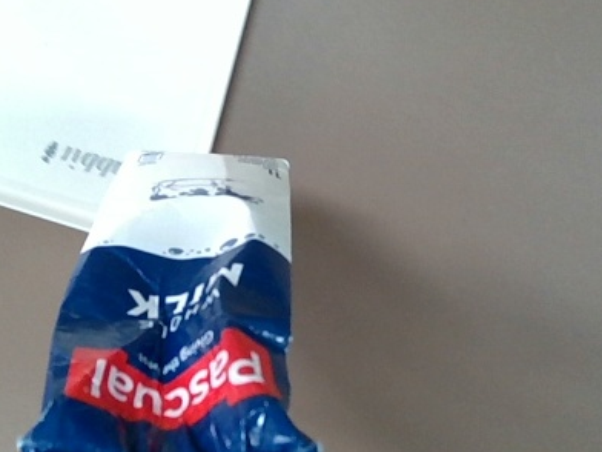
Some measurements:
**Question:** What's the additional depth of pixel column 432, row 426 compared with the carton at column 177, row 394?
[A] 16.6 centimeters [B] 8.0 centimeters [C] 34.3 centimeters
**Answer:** C

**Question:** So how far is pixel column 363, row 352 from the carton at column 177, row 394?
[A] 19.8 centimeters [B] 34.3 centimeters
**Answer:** B

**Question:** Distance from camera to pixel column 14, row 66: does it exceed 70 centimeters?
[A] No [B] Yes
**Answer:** A

